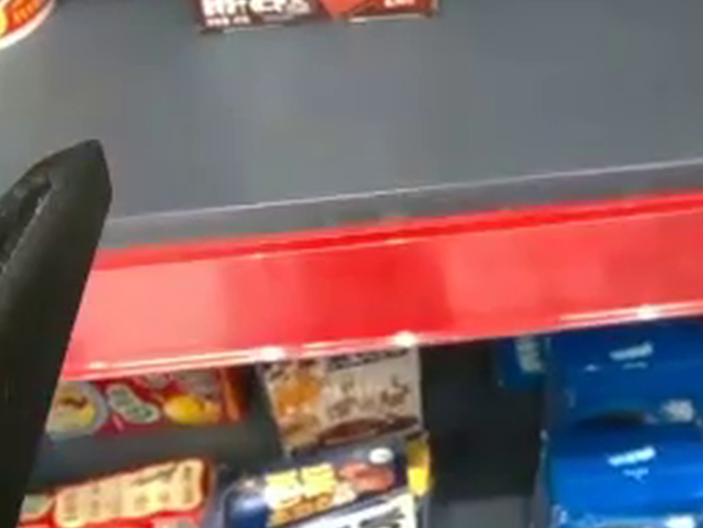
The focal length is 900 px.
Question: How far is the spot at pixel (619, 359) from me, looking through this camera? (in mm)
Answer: 542mm

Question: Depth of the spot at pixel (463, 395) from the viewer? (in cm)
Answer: 68.9cm

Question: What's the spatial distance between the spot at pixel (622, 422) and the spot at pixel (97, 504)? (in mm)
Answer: 325mm

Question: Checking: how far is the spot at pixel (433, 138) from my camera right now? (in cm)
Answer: 28.7cm

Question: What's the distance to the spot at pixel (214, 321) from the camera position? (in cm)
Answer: 28.5cm

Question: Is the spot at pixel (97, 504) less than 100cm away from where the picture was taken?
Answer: yes

